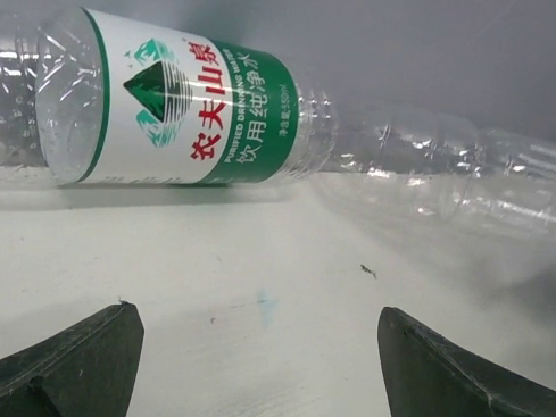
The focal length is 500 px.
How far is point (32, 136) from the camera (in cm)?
15.9
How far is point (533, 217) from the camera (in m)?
0.314
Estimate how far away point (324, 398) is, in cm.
22.0
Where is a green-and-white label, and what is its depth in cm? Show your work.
Pixel: (200, 114)
Edges: (190, 182), (193, 35)
Span in the image = √((193 - 190)² + (182 - 35)²) = 147 px
True span ≈ 5.7 cm
Distance from the camera = focal length × true span / span in the image = 500 × 5.7 / 147 = 19.4 cm
